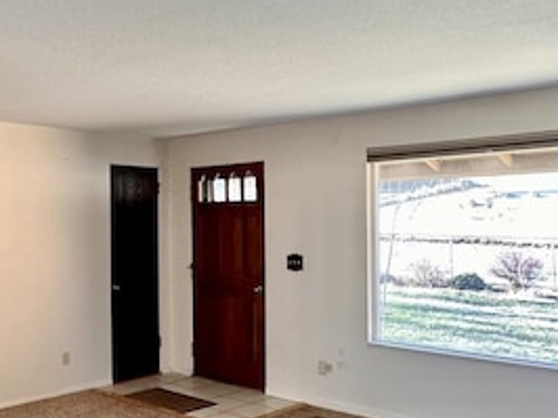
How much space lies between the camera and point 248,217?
638cm

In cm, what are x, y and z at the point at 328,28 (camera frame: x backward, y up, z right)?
(-310, 79, 20)

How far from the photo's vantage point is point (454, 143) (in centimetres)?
514

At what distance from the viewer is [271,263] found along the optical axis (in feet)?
20.3

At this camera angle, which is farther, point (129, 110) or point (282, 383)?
point (282, 383)

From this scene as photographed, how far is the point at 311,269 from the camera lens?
5.93 m

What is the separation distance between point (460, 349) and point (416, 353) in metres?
0.32

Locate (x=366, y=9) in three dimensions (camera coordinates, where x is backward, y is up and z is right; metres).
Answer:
(-2.86, 0.80, 0.33)

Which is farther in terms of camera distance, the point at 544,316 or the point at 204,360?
the point at 204,360

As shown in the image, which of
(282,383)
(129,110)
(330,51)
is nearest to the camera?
(330,51)

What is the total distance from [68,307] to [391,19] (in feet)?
13.7

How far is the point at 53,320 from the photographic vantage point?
19.2 ft

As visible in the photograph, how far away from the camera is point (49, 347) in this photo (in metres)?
5.82

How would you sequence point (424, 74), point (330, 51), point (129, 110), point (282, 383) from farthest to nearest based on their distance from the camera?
1. point (282, 383)
2. point (129, 110)
3. point (424, 74)
4. point (330, 51)

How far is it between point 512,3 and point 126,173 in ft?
14.6

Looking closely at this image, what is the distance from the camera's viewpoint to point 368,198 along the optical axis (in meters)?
5.61

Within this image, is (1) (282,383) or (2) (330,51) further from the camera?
(1) (282,383)

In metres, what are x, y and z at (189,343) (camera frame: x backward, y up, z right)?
(-6.85, -1.38, -0.93)

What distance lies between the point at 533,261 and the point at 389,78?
5.68ft

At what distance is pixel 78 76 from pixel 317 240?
2.73m

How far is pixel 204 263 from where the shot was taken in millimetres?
6717

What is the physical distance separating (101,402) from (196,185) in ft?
7.56

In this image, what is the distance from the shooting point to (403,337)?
18.1ft
